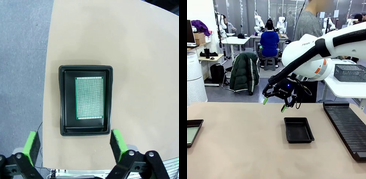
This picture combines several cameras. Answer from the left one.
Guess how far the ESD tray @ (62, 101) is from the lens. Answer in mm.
339 millimeters
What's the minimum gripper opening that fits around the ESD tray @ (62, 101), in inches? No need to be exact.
5 inches
